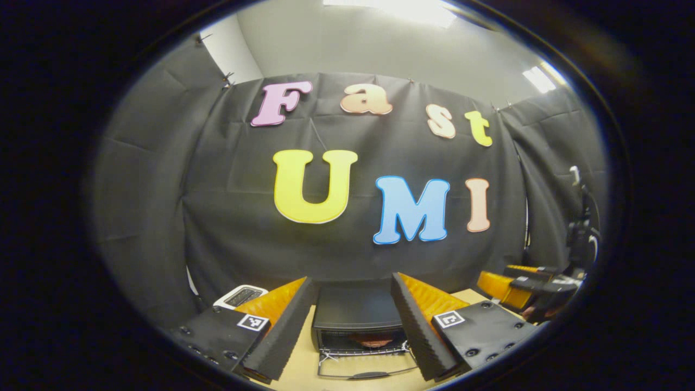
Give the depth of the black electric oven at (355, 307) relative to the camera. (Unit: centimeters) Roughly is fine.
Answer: 41
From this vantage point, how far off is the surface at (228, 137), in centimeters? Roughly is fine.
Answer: 66
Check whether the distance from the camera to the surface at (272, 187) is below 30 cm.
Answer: no
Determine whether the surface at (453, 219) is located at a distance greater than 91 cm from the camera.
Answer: no
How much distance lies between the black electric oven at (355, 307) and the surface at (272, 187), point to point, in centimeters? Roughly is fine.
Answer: 58
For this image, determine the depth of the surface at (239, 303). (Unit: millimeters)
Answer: 371
